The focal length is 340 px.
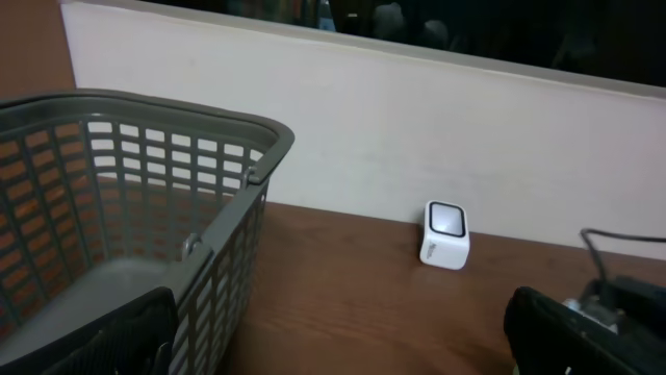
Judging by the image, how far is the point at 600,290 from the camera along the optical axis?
34.0 centimetres

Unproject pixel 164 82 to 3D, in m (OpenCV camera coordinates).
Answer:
(-0.346, -0.213, 0.682)

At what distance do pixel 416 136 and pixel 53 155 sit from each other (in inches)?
22.99

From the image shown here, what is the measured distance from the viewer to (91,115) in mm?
418

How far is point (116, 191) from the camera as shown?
47.0cm

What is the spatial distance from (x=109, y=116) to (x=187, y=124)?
0.340 ft

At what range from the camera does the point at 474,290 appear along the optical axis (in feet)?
1.998

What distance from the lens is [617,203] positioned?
2.376 ft

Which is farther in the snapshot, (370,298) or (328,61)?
(328,61)

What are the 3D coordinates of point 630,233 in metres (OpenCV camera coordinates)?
(0.665, 0.104, 0.754)

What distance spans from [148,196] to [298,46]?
1.228 feet

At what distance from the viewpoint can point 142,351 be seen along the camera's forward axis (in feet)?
0.261

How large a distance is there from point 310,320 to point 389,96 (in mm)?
431

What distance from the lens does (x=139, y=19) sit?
0.635m

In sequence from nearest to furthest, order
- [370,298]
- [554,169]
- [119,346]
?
[119,346], [370,298], [554,169]

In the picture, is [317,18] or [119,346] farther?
[317,18]

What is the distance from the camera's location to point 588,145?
672 millimetres
